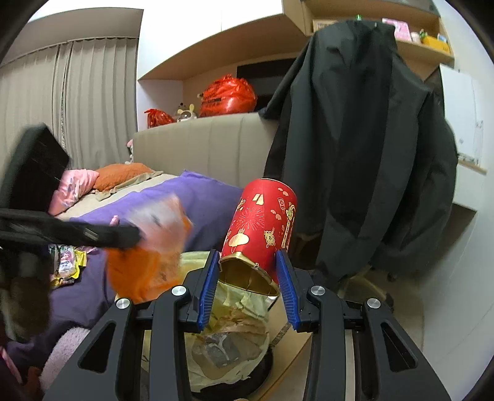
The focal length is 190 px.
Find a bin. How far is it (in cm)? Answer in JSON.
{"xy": [228, 348], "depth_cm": 17.6}
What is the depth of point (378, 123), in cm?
30.1
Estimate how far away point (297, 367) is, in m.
0.322
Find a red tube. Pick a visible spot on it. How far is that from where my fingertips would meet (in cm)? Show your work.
Where the fingertips would meet: pixel (248, 259), depth ≈ 12.9 cm
Red tube: pixel (262, 228), depth ≈ 12.5 cm
Forward = object depth − fingertip depth = 12.5 − 12.9 = -0.4 cm
Right of the fingertips ≈ 0.9 cm
Down from the fingertips ≈ -2.3 cm
Straight-line distance = √(forward² + right² + down²) = √((-0.4)² + 0.9² + (-2.3)²) = 2.5 cm
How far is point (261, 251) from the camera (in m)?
0.115
